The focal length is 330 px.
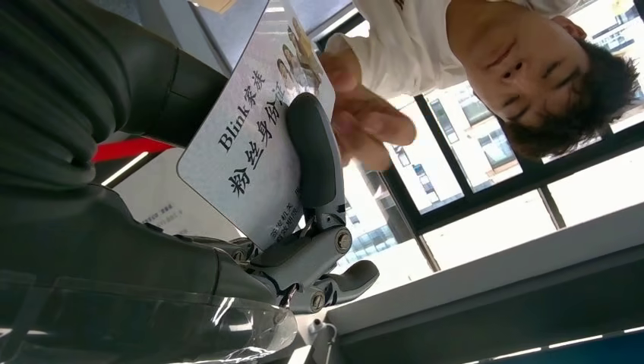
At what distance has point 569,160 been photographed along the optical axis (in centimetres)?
272.1

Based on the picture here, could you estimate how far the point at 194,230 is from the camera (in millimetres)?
2752

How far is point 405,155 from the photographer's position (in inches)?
130.85

